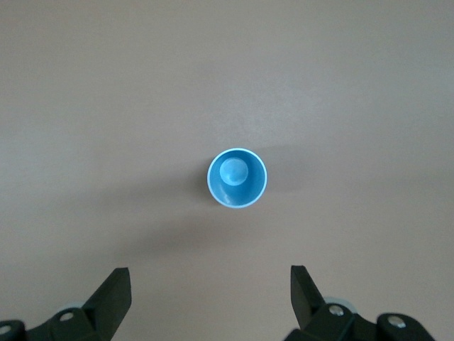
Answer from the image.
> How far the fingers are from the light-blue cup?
31.3 cm
